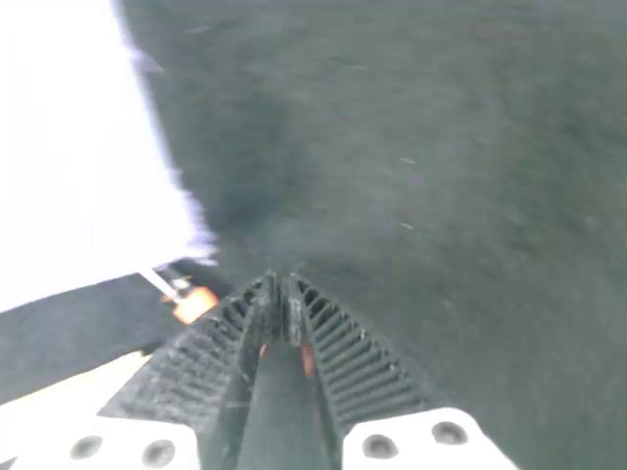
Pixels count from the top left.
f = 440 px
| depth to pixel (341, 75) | 0.14 m |
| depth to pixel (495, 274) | 0.14 m |
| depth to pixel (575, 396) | 0.14 m |
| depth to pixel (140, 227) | 0.14 m |
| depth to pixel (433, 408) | 0.08 m |
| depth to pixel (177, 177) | 0.14 m |
